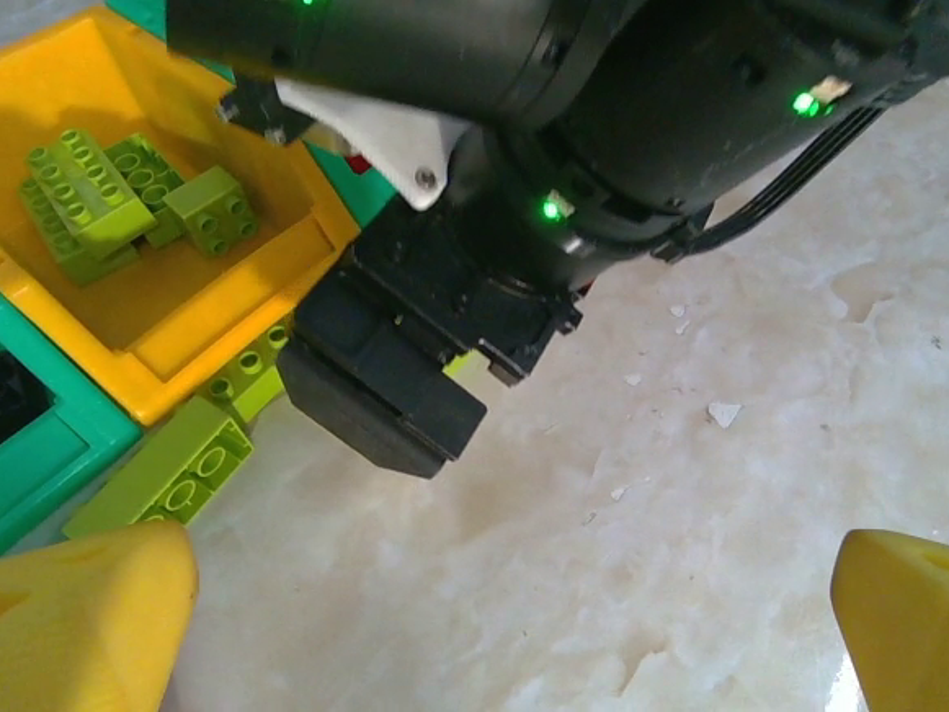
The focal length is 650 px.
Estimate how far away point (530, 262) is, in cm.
17.2
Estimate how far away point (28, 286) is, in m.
0.218
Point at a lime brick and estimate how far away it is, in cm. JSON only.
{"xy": [103, 214], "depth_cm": 28.1}
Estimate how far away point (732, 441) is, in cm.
28.0
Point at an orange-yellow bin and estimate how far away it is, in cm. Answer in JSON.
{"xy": [157, 327], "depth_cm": 24.7}
